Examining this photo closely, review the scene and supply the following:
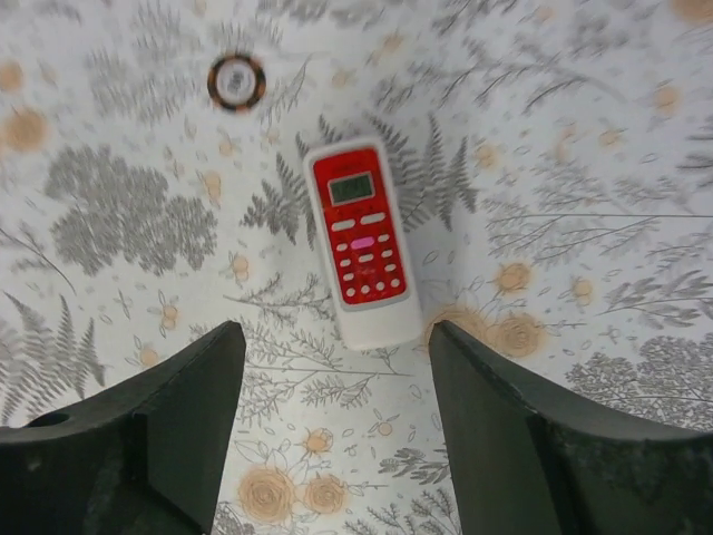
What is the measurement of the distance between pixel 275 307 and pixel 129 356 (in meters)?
0.11

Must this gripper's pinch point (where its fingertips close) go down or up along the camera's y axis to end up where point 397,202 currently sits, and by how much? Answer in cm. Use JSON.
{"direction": "up", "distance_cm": 6.1}

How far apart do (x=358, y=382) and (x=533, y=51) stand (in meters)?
0.24

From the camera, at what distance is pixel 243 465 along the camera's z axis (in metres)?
0.34

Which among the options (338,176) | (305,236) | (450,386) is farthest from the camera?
(305,236)

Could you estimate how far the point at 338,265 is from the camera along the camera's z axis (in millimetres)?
306

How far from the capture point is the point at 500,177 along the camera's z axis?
0.32 meters

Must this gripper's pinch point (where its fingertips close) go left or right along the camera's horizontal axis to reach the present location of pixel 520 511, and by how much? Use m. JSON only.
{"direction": "right", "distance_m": 0.033}

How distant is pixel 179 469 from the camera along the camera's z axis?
0.301ft

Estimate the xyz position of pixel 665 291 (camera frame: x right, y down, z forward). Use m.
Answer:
(0.199, 0.016, 0.316)

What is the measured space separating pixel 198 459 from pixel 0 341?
12.81 inches

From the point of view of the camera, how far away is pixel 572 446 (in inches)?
2.38

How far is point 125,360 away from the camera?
0.34 meters

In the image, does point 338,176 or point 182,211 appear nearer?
point 338,176

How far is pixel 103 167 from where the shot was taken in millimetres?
328

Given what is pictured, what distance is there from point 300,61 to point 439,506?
315mm

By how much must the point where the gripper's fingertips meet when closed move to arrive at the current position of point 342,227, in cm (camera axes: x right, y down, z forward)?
(-0.3, -4.5, 15.5)

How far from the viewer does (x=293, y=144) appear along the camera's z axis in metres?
0.32

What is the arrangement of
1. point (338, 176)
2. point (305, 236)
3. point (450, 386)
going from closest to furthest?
point (450, 386) → point (338, 176) → point (305, 236)

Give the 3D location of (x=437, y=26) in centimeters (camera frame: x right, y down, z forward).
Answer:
(5.2, -15.6, 31.3)

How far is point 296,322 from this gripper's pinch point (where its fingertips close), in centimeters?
18.3

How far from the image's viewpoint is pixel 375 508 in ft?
1.09

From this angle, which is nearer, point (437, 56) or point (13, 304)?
point (437, 56)

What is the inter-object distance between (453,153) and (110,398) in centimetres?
27.4

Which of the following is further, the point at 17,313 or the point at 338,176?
the point at 17,313

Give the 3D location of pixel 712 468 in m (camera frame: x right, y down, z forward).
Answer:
(0.031, 0.018, 0.043)

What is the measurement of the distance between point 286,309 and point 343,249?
0.06 meters
